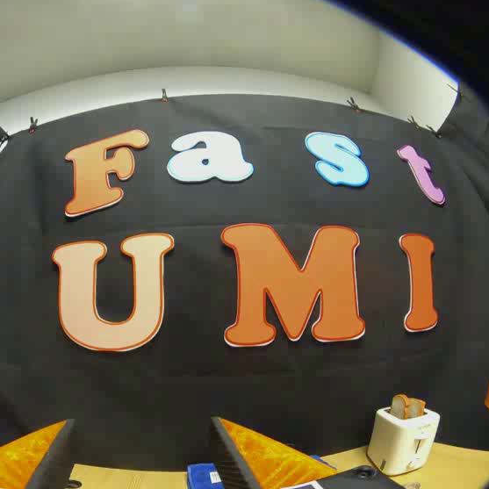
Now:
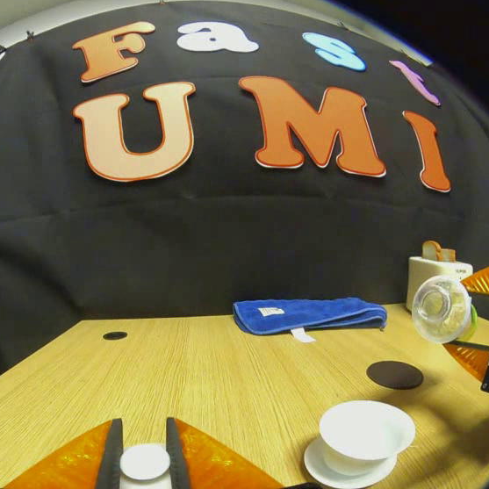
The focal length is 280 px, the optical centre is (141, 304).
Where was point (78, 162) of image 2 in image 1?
[53, 315]
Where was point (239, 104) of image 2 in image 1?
[217, 264]
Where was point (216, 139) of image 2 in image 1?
[188, 307]
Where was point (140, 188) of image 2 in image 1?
[108, 357]
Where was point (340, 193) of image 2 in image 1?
[310, 366]
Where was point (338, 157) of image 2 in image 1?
[314, 326]
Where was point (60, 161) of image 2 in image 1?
[36, 306]
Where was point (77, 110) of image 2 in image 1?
[56, 254]
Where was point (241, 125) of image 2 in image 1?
[216, 290]
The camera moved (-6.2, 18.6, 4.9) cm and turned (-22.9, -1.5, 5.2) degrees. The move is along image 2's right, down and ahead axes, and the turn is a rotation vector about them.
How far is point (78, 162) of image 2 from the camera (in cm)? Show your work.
Same point in image 1: (53, 315)
Lens distortion: too large to triangulate
Depth ~ 61.4 cm
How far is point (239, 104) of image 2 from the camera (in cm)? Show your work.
Same point in image 1: (217, 264)
Lens distortion: too large to triangulate
Depth ~ 48.9 cm
